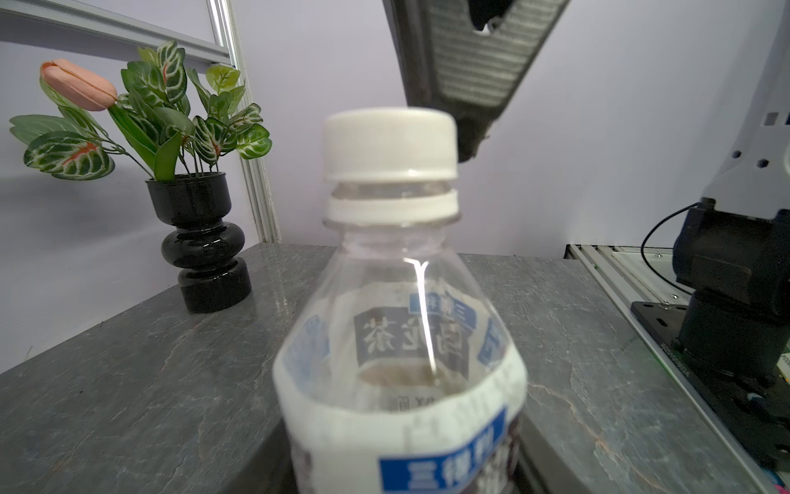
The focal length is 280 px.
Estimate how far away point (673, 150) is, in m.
0.491
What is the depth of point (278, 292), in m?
0.449
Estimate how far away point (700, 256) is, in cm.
23.9
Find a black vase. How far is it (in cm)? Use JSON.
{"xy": [190, 201], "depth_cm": 35.7}
